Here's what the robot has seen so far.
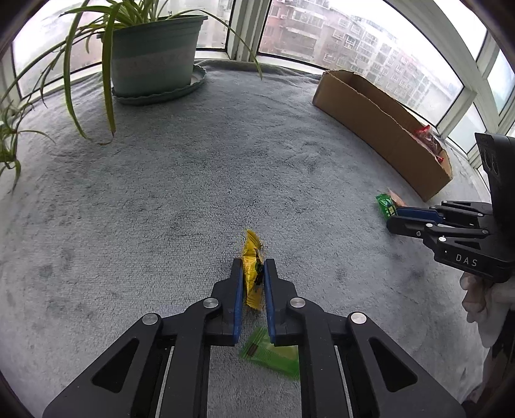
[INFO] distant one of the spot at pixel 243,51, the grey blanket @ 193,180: the spot at pixel 243,51
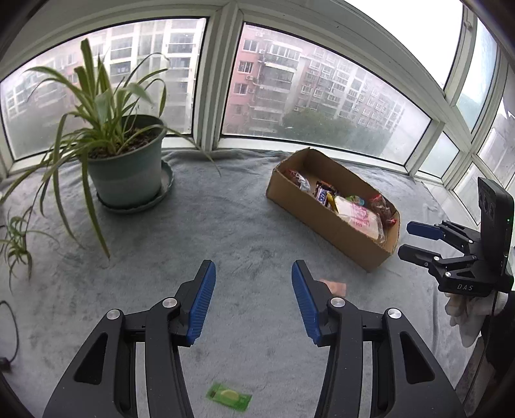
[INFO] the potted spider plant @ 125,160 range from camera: 0.207m
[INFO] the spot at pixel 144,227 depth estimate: 0.270m
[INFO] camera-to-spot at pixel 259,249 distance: 0.294m
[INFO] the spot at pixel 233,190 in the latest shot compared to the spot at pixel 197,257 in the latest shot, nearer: the spot at pixel 197,257 in the latest shot
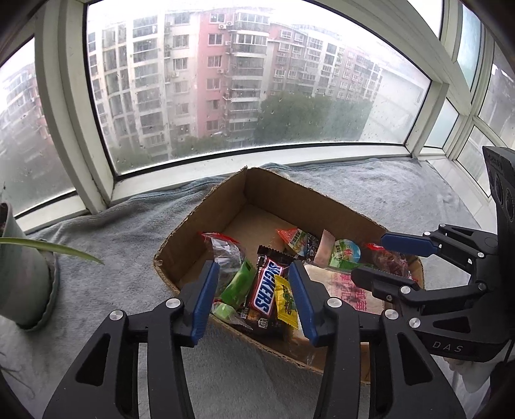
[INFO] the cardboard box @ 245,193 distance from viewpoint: 0.266m
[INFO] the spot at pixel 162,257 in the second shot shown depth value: 0.248m
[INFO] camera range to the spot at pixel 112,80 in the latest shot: 0.160m
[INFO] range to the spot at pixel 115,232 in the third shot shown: 0.226m
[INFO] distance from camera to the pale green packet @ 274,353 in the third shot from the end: 0.099m
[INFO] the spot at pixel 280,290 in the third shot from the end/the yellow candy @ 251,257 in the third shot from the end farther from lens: the yellow candy @ 251,257 in the third shot from the end
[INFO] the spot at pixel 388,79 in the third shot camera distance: 0.303m
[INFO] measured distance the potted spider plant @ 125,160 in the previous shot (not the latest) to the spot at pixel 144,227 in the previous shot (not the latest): 0.108m
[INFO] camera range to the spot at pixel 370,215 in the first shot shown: 0.179m
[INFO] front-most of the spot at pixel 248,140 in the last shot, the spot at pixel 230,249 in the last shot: the spot at pixel 230,249 in the last shot
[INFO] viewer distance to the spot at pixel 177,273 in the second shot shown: 0.238m
